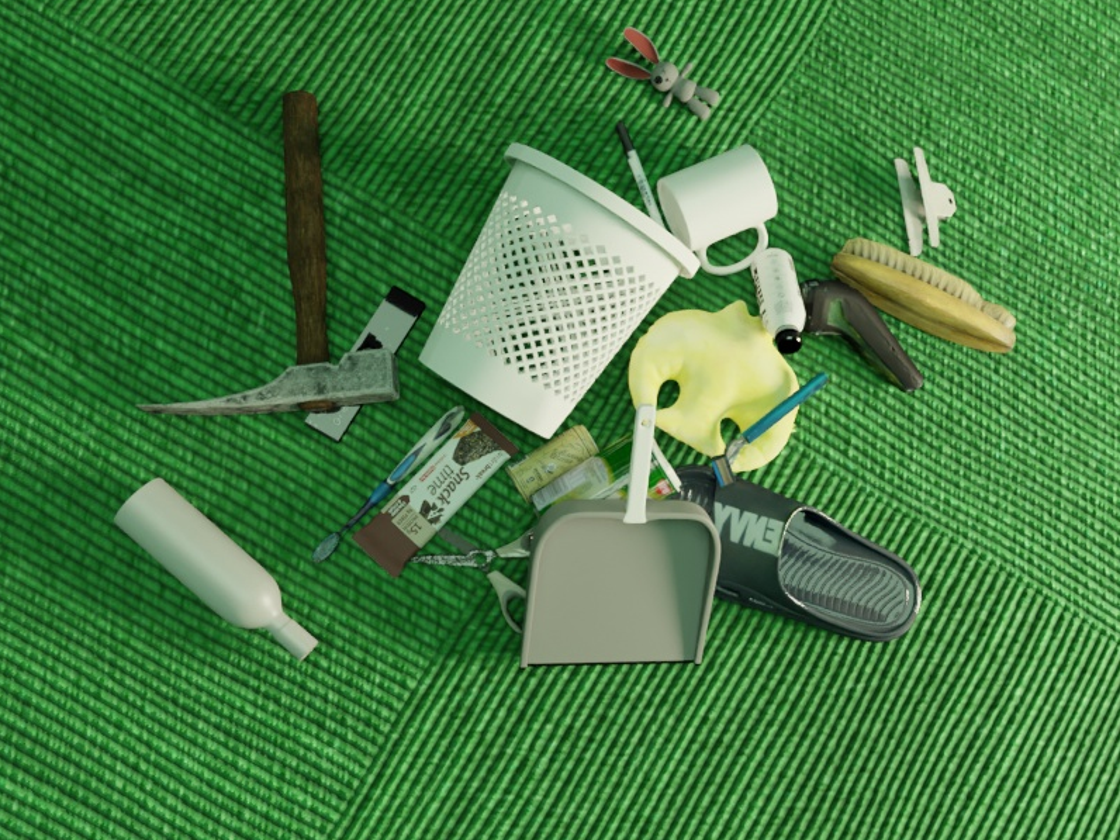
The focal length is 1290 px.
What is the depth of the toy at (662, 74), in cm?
125.3
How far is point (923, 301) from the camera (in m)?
1.218
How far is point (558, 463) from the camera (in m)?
1.150
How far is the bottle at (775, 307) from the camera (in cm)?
119.7
